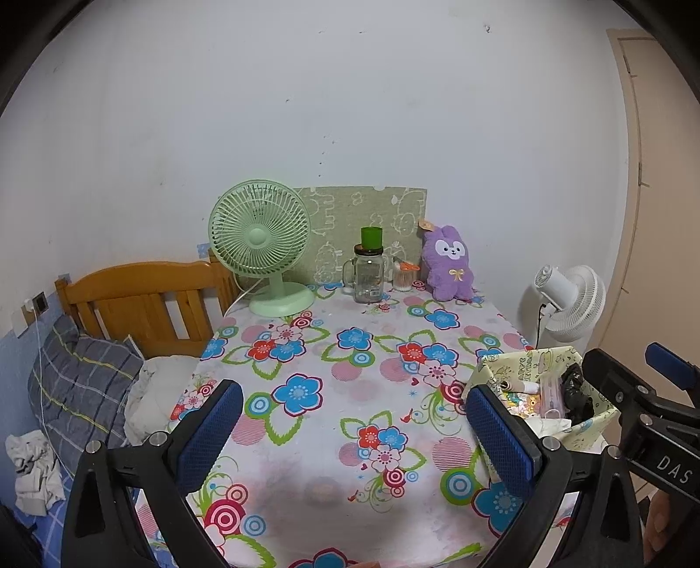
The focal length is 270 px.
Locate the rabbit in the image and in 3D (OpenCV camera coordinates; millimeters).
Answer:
(451, 264), at (263, -109, 681)

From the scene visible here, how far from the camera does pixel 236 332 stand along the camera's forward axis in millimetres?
570

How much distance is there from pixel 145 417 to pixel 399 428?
0.53 metres

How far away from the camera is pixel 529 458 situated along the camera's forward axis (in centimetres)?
5.9

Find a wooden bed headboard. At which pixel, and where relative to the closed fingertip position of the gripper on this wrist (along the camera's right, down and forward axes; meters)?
[140,301], offset (-0.740, -0.048, 0.595)

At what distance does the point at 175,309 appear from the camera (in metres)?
0.78

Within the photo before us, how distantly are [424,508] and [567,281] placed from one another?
0.84 meters

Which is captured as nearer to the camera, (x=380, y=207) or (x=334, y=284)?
(x=380, y=207)

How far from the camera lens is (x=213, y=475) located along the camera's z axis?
26.8 centimetres

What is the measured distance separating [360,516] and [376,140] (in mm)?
788

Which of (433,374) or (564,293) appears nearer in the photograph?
(433,374)

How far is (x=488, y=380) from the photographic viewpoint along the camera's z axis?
302 millimetres

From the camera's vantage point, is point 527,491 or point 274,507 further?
point 274,507

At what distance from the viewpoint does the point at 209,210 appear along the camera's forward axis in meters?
0.66

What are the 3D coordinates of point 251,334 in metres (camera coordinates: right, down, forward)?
(-0.223, 0.065, 0.562)

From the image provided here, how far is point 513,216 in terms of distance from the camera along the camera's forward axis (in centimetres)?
74.7

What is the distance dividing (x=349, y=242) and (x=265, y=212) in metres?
0.32

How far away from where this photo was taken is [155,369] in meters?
0.57

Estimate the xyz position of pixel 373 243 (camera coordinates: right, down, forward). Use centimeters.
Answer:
(4.9, -14.8, 62.8)
